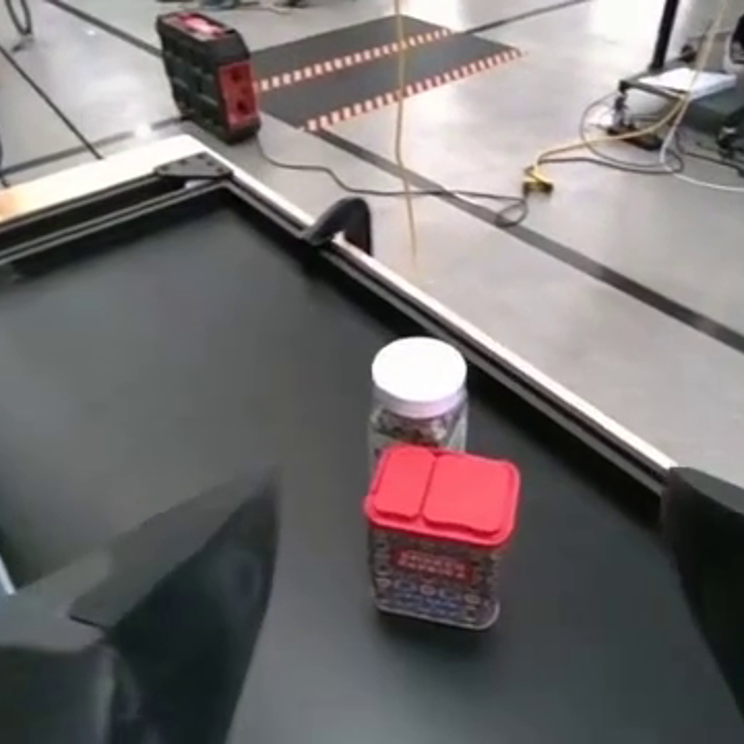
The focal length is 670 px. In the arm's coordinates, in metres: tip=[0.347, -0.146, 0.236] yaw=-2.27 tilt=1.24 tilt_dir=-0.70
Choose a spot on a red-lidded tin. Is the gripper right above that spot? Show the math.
Red-lidded tin: at (443, 494)
Where the gripper would land: below the picture
Gap right in the picture ≈ -0.003 m
Gap up in the picture ≈ 0.133 m
Picture right, in the arm's axes = (cos(yaw), sin(yaw)) = (cos(-2.27), sin(-2.27)) = (-0.644, -0.765)
Picture up, in the arm's axes = (-sin(yaw), cos(yaw)) = (0.765, -0.644)
Move = gap right × picture right + gap up × picture up = -0.003 × (-0.644, -0.765) + 0.133 × (0.765, -0.644) = (0.104, -0.083) m
Goal = tip + move = (0.347, -0.146) + (0.104, -0.083) = (0.451, -0.229) m
Length of the move = √(0.104² + (-0.083)²) = 0.133 m
Lined up (within 0.02 m)? 0.133 ≥ 0.02, so no
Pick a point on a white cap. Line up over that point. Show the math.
White cap: at (416, 362)
Where the gripper would land: below the picture
Gap right in the picture ≈ -0.015 m
Gap up in the picture ≈ 0.186 m
Picture right, in the arm's axes = (cos(yaw), sin(yaw)) = (cos(-2.27), sin(-2.27)) = (-0.644, -0.765)
Picture up, in the arm's axes = (-sin(yaw), cos(yaw)) = (0.765, -0.644)
Move = gap right × picture right + gap up × picture up = -0.015 × (-0.644, -0.765) + 0.186 × (0.765, -0.644) = (0.152, -0.108) m
Goal = tip + move = (0.347, -0.146) + (0.152, -0.108) = (0.499, -0.254) m
Length of the move = √(0.152² + (-0.108)²) = 0.186 m
Lined up before moving (within 0.02 m)? 0.186 ≥ 0.02, so no
